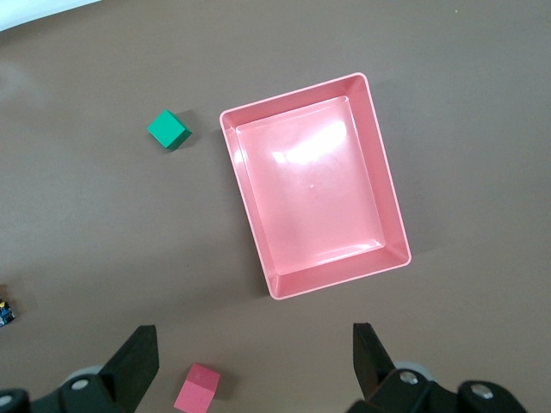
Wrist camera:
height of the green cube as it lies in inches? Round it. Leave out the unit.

2

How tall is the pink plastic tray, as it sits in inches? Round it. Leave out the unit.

3

